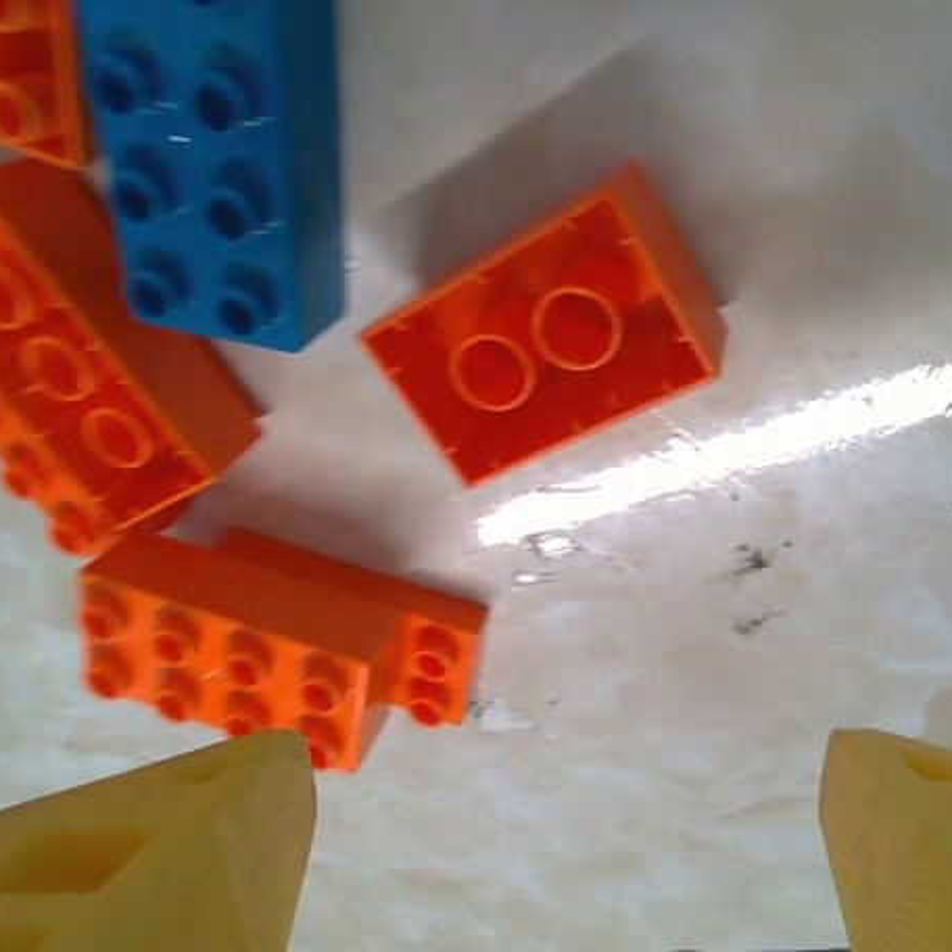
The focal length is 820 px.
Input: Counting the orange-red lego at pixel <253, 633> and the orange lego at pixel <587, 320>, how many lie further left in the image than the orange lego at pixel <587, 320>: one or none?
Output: one
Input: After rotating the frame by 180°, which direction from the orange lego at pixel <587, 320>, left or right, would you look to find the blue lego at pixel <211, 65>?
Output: right
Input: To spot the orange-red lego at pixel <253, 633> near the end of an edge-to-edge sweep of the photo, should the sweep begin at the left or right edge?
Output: right
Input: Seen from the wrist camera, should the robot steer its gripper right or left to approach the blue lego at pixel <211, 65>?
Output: left
